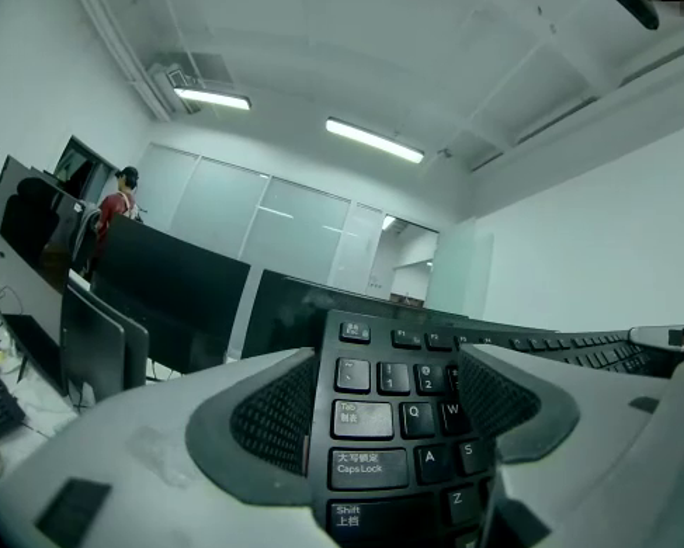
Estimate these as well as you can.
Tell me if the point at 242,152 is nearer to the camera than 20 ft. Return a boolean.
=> true
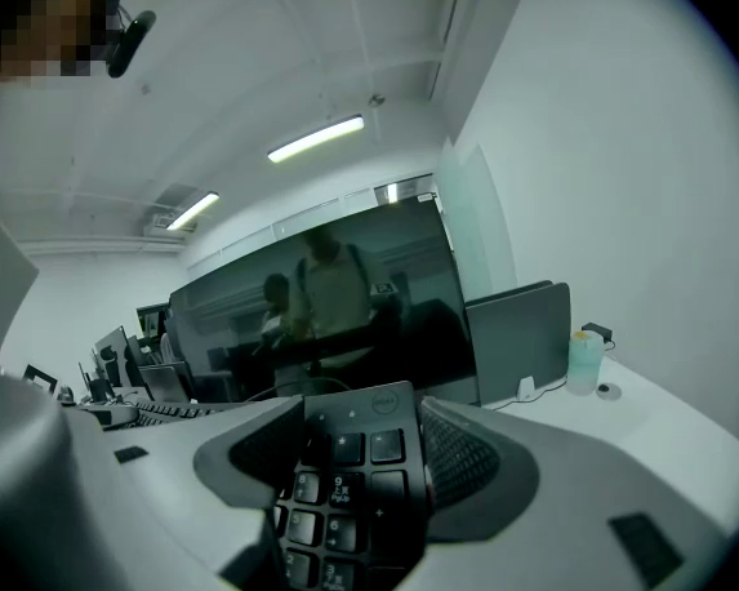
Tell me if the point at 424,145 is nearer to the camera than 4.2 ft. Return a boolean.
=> false
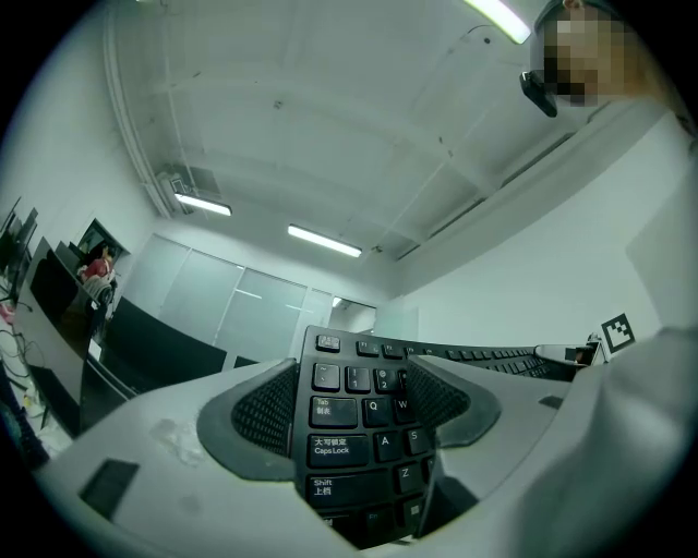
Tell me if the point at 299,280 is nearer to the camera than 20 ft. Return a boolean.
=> true
